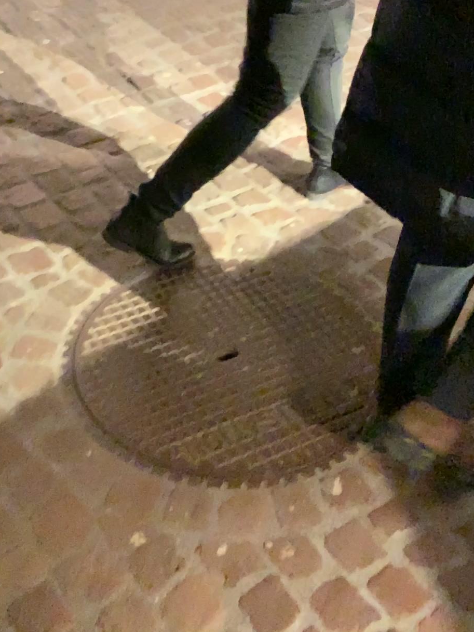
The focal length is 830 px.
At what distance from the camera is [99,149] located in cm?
252

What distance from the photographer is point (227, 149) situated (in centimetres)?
187

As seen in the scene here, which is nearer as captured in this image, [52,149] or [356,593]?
[356,593]

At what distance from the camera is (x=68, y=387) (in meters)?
1.76

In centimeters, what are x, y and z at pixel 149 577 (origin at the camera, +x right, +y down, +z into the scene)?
(-15, 45, 143)

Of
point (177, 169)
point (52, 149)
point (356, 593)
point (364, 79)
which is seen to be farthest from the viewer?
point (52, 149)

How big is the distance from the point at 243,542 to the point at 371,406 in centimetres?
43

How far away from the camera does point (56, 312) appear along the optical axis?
1.94 m

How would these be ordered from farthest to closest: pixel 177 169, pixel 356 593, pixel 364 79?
pixel 177 169, pixel 356 593, pixel 364 79

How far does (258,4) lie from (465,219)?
0.71 meters

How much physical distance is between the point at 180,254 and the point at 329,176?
18.6 inches

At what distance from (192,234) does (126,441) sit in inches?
28.6

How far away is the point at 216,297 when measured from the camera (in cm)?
202

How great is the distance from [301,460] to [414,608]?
1.16ft

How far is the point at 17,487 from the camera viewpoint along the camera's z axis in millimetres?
1550

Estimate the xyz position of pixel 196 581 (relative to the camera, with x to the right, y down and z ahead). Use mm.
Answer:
(-69, 454, 1433)

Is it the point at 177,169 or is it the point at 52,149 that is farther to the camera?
the point at 52,149

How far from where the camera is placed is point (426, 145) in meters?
1.15

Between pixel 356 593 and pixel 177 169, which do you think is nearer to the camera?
pixel 356 593

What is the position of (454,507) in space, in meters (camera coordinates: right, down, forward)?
(0.40, 0.36, 1.60)

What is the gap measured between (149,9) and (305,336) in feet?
6.31

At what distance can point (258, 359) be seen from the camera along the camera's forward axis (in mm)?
1868

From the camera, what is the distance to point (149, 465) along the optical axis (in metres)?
1.62
